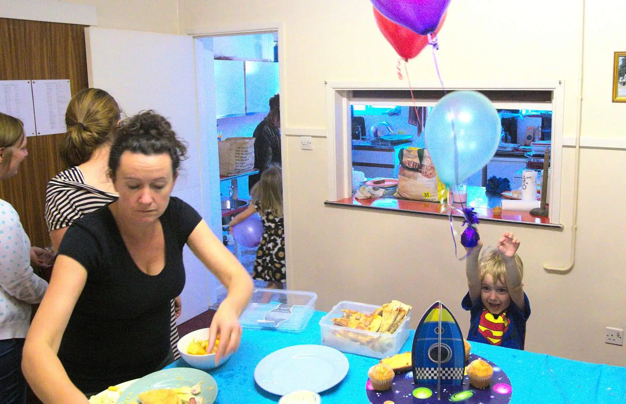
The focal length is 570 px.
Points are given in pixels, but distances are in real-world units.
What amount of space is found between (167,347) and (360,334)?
2.03 feet

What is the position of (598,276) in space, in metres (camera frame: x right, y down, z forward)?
(1.44, 0.38, 2.86)

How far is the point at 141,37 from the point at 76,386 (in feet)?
7.92

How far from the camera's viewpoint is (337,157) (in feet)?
11.6

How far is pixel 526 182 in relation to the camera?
124 inches

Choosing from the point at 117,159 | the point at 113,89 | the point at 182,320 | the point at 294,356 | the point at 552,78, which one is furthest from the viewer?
the point at 182,320

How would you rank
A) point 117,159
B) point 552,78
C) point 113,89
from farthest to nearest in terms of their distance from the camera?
point 113,89 → point 552,78 → point 117,159

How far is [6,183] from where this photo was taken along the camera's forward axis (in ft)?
9.80

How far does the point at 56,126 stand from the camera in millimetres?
3244

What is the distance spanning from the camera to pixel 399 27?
7.32 ft

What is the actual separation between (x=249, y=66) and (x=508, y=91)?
9.68 feet

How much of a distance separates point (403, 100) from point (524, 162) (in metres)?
0.79

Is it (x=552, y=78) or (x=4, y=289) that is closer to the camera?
(x=4, y=289)

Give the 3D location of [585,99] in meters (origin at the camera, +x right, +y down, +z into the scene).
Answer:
(1.33, -0.50, 2.77)

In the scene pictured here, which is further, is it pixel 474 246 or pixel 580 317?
pixel 580 317

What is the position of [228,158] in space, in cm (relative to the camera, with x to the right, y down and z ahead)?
(-75, -38, 501)

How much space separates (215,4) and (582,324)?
117 inches

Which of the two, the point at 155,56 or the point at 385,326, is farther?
the point at 155,56

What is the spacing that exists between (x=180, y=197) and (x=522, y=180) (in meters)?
2.19

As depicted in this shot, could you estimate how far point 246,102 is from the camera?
17.8 feet

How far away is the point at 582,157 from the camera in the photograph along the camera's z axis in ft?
9.25

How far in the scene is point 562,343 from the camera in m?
2.99

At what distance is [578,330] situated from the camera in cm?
294
